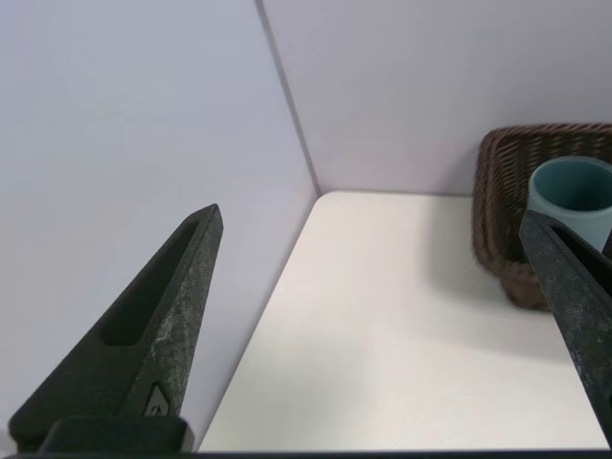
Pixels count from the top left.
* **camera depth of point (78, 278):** 26 cm.
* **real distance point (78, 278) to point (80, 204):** 5 cm.
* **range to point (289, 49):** 46 cm.
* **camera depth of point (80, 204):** 26 cm.
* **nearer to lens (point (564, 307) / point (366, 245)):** Point (564, 307).
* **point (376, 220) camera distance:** 52 cm.
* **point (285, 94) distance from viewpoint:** 49 cm.
